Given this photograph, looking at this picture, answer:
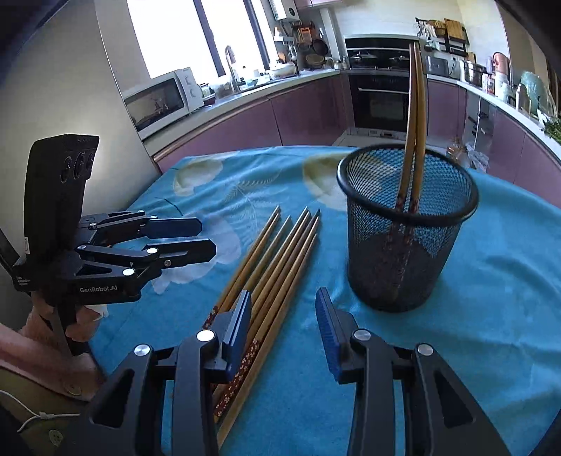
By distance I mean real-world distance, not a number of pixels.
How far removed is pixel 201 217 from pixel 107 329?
0.680 ft

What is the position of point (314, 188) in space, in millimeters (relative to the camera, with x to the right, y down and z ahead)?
(43, -72, 277)

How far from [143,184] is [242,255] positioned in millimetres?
458

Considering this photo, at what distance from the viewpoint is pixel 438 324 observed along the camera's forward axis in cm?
12.3

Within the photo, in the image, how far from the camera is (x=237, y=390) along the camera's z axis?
0.408 ft

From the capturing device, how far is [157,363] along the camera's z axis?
0.06m

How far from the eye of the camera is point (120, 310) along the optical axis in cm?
20.4

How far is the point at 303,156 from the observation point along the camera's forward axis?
32.0 cm

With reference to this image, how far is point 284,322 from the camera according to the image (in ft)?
0.53

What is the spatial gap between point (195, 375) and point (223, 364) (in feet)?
0.04

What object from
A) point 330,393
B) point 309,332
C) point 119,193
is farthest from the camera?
point 119,193

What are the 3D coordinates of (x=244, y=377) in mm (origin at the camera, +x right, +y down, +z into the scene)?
(-27, 97, 132)

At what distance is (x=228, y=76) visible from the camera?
3.899 feet

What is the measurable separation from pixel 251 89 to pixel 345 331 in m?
1.66

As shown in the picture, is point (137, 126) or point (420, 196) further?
point (137, 126)

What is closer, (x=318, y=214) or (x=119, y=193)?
(x=318, y=214)

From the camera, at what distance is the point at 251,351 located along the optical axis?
146mm

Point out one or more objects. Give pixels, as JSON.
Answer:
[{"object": "mesh cup", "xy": [407, 228]}]
